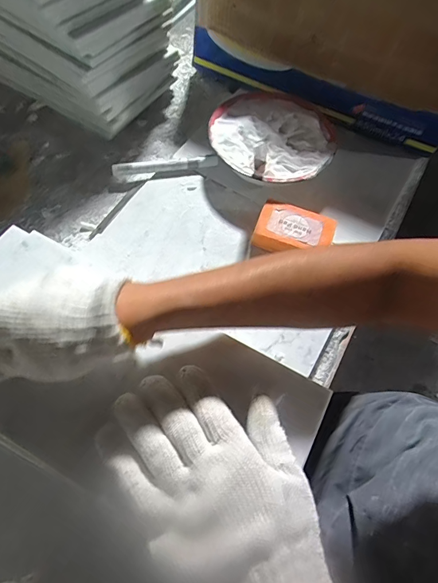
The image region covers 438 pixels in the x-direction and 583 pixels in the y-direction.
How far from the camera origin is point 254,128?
505 millimetres

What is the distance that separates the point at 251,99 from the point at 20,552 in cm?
58.3

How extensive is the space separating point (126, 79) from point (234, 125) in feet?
0.54

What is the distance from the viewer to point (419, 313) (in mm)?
271

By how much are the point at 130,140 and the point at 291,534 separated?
0.53 m

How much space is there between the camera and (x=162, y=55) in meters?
0.54

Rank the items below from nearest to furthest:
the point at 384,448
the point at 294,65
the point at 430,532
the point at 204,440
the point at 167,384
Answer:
the point at 204,440
the point at 167,384
the point at 430,532
the point at 384,448
the point at 294,65

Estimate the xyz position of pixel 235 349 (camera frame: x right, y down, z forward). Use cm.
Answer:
(1.4, 4.7, 31.0)

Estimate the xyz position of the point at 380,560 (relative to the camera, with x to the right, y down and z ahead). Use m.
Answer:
(0.142, 0.237, 0.333)

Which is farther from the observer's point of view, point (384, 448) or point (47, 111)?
point (47, 111)

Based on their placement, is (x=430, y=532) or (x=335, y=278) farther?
(x=430, y=532)

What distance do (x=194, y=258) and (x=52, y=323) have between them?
24.6 cm

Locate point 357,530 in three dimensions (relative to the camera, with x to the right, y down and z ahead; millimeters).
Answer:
(141, 243, 386)

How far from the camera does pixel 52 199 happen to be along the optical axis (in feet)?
1.65

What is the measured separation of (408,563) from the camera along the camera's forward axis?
0.32 m

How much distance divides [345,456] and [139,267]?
13.75 inches

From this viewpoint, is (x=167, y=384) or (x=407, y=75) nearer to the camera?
(x=167, y=384)

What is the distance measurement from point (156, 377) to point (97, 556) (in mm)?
185

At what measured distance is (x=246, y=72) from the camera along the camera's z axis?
602mm

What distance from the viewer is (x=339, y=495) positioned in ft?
1.44

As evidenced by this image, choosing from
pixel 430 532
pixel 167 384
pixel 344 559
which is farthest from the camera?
pixel 344 559

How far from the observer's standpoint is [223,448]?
0.808ft

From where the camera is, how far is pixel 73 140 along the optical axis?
1.846 feet
